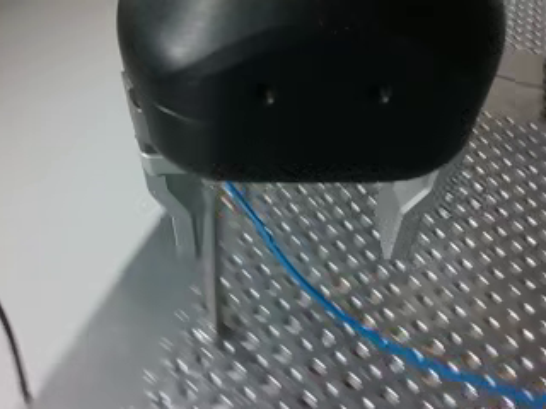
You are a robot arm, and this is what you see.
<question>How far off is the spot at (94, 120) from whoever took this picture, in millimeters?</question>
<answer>531</answer>
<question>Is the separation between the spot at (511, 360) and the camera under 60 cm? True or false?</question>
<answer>true</answer>
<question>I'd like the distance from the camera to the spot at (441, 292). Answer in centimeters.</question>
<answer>33.2</answer>
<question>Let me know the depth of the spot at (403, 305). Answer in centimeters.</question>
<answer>32.4</answer>
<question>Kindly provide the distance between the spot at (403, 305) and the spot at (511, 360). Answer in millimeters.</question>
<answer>66</answer>
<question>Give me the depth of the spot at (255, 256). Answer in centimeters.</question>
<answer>34.0</answer>
